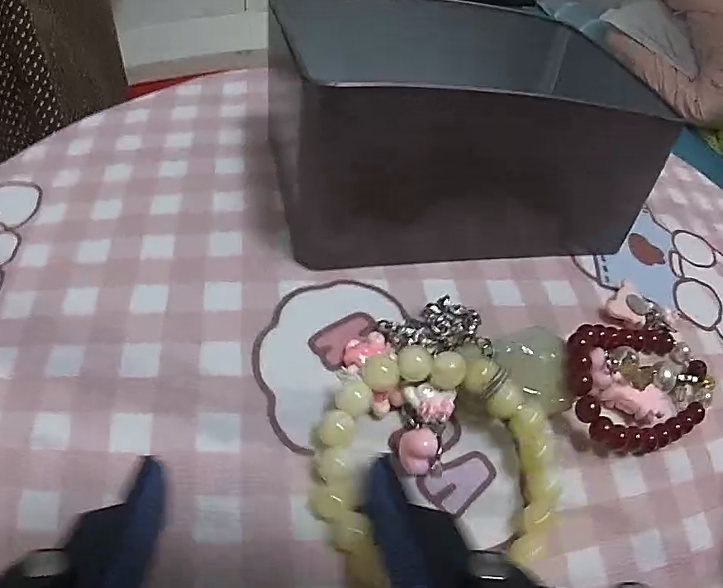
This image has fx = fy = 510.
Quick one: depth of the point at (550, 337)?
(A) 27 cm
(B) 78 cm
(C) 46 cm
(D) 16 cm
D
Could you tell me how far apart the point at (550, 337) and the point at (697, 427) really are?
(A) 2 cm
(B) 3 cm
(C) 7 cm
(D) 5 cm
C
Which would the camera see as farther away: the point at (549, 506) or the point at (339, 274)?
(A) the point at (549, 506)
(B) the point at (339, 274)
B
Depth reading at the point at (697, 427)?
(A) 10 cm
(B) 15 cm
B
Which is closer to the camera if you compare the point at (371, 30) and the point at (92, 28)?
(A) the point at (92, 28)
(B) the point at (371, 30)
B
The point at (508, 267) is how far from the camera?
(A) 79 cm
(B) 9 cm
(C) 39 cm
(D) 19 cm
D
